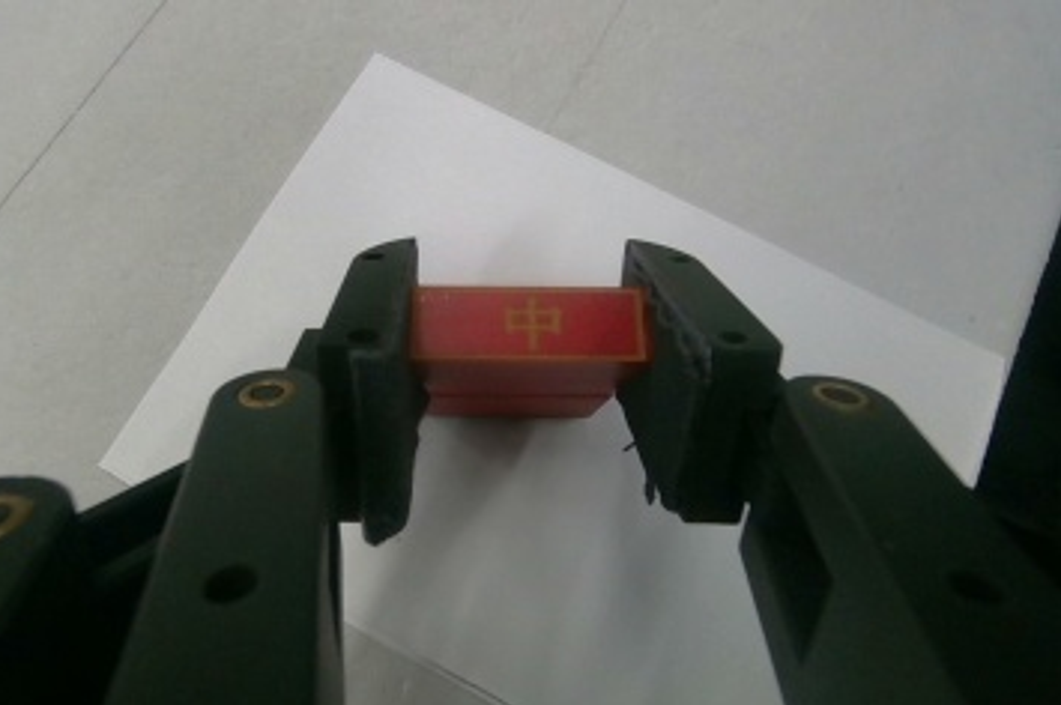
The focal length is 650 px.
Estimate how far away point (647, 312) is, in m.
0.097
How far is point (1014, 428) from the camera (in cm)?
12.9
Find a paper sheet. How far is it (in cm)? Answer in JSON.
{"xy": [548, 587], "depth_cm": 12.0}
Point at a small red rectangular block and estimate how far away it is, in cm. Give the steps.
Location: (524, 351)
Opposite edges: (413, 352), (647, 352)
Size in pixels = 647 - 413 = 234 px
Real size ≈ 3.2 cm
Distance = focal length × real size / size in pixels = 650 × 3.2 / 234 = 8.9 cm
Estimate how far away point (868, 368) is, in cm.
13.2
